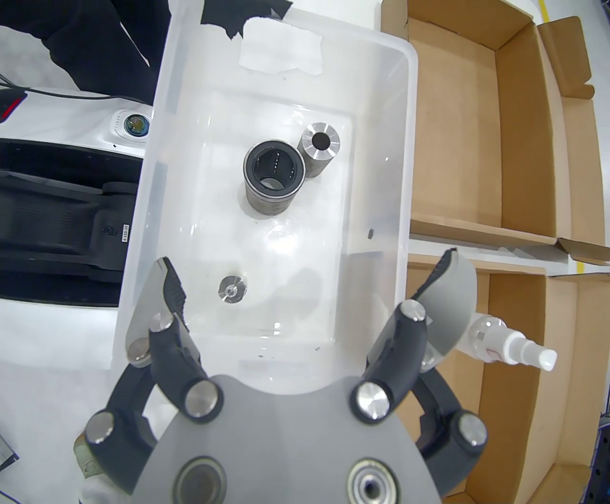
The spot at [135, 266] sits 0.143 metres from the camera.
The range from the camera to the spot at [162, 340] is 0.077 metres.
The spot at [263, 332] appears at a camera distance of 0.249 metres.
